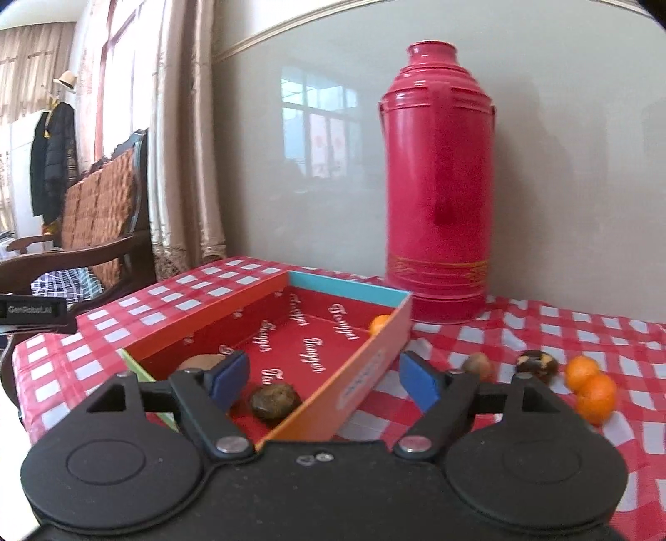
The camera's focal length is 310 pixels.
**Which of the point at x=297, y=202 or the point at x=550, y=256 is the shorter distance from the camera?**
The point at x=550, y=256.

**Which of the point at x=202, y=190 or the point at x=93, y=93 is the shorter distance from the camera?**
The point at x=202, y=190.

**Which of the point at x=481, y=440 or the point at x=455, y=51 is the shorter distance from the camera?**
The point at x=481, y=440.

